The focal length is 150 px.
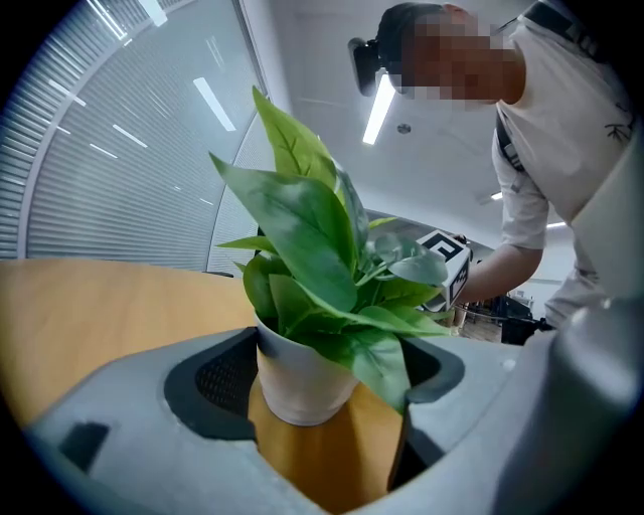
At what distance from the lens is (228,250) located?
1.305m

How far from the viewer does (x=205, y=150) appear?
2.406 feet

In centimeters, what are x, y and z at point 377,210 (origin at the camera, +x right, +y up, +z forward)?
(129.7, 103.4, 335.8)

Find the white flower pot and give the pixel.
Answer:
(301, 377)

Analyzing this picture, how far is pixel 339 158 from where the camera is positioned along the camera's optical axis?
310.8cm

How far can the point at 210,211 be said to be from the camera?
38.20 inches

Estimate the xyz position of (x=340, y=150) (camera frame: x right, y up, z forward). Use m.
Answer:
(0.396, 2.252, 2.885)

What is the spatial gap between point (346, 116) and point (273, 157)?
59.28 inches

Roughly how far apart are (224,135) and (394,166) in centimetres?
323.8

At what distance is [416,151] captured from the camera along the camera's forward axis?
2299 millimetres

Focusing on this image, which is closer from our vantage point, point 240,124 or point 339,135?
point 240,124

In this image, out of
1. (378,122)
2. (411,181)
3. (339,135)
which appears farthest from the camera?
(411,181)

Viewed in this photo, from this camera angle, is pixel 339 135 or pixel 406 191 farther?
pixel 406 191

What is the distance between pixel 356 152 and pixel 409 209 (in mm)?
1805

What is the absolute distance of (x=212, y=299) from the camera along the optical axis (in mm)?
323

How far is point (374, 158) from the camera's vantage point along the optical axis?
2864mm

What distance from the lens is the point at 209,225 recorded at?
99.3 centimetres

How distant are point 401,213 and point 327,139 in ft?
7.732
